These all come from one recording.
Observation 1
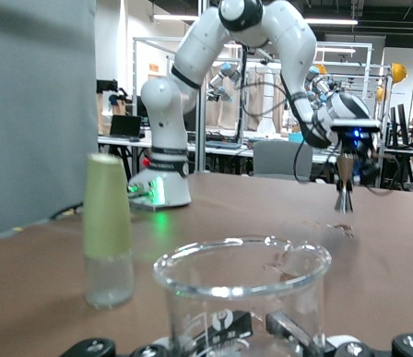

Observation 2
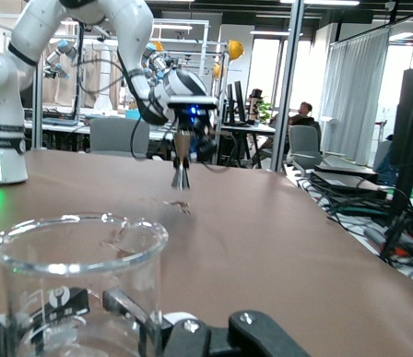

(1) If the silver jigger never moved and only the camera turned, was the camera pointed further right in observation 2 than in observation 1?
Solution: Yes
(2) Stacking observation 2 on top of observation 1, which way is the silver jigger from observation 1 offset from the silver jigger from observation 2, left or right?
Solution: Right
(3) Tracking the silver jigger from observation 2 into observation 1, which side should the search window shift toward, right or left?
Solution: Right
